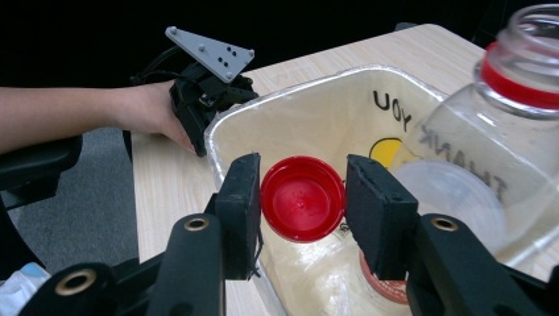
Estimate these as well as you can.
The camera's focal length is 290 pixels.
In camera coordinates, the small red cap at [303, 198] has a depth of 10.3 cm.
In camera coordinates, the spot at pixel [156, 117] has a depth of 32.5 cm.
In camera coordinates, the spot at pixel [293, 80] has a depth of 47.6 cm.
